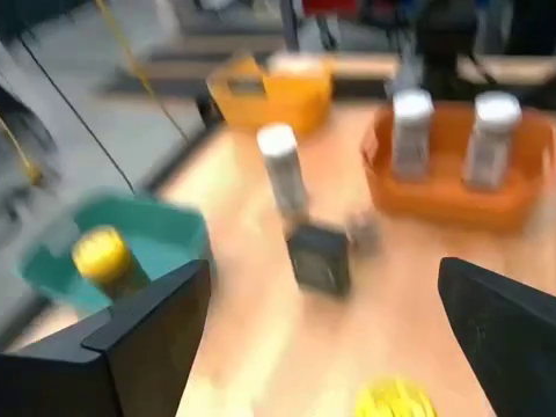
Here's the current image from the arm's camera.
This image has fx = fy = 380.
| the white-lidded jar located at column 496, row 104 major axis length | 11.5 cm |
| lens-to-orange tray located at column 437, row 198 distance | 42.1 cm |
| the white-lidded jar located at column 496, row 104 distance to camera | 42.5 cm |
